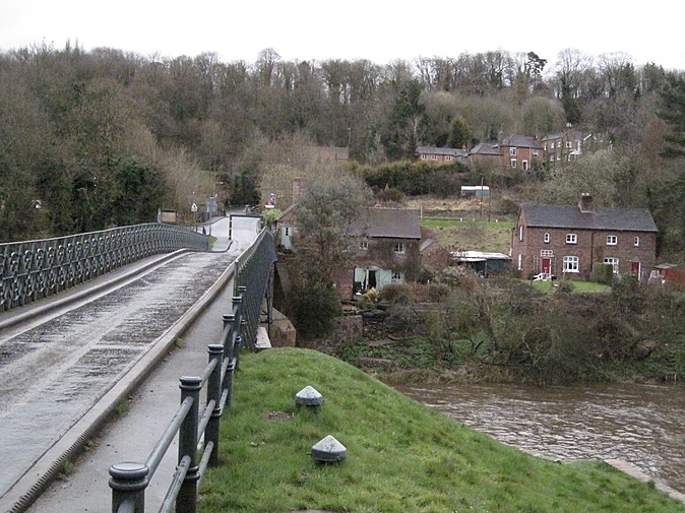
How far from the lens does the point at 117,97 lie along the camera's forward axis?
159 feet

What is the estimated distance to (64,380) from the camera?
9836 mm

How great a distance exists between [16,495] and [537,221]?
52.1m

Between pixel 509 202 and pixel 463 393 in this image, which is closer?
pixel 463 393

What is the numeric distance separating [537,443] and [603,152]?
4731 cm

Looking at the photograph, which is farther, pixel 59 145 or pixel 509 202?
pixel 509 202

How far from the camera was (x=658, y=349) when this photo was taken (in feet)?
139

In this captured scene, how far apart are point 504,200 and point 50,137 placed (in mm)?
45146

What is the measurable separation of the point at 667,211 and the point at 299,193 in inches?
935

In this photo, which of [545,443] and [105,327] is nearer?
[105,327]

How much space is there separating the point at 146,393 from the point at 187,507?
4534 mm

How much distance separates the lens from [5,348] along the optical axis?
38.4 feet

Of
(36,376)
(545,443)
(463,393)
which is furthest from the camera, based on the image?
(463,393)

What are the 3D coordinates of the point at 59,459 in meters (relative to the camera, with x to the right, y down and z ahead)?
(-2.23, 1.60, 6.63)

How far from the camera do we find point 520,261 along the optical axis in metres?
56.5

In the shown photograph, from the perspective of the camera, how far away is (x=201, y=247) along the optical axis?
38534 mm

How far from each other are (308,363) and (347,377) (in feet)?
2.60

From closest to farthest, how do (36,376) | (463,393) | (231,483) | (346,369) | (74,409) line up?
(231,483) < (74,409) < (36,376) < (346,369) < (463,393)

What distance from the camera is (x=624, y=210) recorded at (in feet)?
185

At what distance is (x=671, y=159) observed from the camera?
5799 centimetres

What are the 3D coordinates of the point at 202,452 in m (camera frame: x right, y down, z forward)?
(-1.13, 1.58, 6.77)

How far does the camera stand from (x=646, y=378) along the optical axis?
1561 inches

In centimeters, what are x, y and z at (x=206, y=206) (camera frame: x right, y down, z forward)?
(-941, -345, 5799)
